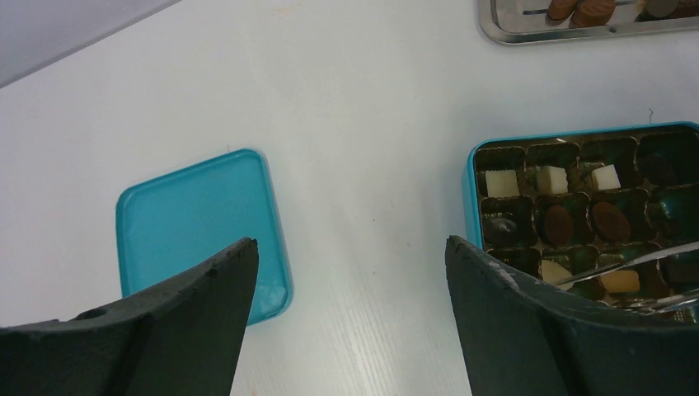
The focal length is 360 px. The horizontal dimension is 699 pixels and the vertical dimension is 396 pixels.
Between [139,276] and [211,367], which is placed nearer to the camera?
[211,367]

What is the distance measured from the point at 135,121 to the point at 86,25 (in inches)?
6.69

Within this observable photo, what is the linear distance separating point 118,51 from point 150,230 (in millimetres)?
263

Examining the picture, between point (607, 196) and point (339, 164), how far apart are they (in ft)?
0.812

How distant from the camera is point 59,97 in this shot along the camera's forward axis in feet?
1.573

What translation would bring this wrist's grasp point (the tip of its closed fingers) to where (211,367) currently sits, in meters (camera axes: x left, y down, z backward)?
(0.038, 0.029, 0.050)

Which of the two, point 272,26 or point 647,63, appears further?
point 272,26

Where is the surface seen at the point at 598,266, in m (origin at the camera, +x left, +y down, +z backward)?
(-0.203, 0.056, -0.294)

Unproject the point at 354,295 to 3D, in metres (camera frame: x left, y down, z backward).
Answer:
(0.001, 0.094, -0.347)

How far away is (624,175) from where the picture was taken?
295 mm

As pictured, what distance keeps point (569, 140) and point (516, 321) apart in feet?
0.860

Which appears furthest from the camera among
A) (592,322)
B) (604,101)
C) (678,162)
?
(604,101)

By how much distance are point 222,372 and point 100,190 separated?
0.427 m

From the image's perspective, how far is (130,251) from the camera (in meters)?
0.402

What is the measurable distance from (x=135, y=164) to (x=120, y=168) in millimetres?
20

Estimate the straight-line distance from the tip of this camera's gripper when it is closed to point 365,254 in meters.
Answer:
0.209

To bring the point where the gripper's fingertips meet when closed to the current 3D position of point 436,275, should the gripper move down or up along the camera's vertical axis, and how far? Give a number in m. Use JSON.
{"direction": "down", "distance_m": 0.053}

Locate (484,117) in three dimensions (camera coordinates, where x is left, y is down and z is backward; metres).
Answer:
(-0.132, -0.083, -0.364)

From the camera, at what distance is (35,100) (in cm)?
48.7

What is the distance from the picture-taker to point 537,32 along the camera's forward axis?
37.0 centimetres

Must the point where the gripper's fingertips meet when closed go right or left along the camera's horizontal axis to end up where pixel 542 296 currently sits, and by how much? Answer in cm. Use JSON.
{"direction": "right", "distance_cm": 4.7}

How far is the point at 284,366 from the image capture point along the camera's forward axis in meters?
0.344

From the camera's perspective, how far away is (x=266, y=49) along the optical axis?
433mm

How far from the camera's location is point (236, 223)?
0.386m

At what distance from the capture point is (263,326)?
0.357m

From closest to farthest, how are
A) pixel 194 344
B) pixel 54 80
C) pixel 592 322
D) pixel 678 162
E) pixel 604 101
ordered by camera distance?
pixel 592 322 < pixel 194 344 < pixel 678 162 < pixel 604 101 < pixel 54 80

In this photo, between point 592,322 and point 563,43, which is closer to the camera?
point 592,322
